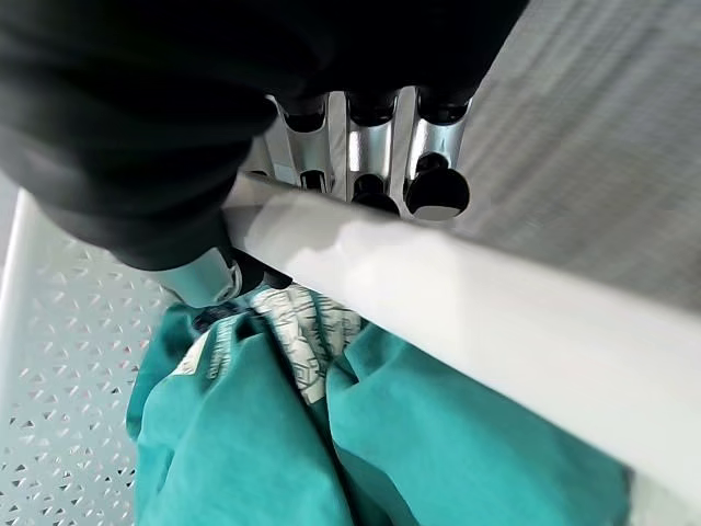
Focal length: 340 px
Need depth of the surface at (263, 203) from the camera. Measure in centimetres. It's roughly 11.4 cm from the lens.
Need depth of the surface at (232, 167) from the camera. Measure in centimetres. It's roughly 8.0 cm from the lens.
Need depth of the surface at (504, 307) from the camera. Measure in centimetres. It's roughly 7.2 cm from the lens.
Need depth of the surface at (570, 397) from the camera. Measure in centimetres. It's roughly 7.0 cm from the lens.
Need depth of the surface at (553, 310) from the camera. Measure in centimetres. It's roughly 6.9 cm from the lens.
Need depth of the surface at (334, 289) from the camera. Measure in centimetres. It's roughly 10.1 cm from the lens.
